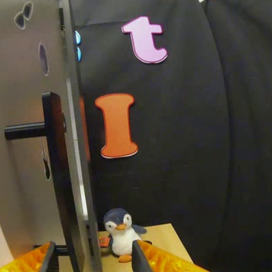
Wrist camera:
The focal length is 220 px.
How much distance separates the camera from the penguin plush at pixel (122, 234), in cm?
68.3 cm
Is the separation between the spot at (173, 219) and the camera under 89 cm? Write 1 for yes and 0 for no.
0
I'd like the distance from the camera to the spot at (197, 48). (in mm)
1257 mm
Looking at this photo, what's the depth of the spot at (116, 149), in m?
1.124 m
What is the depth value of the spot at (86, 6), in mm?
1064 mm
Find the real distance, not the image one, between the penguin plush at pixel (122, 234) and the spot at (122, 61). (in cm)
93.3 cm
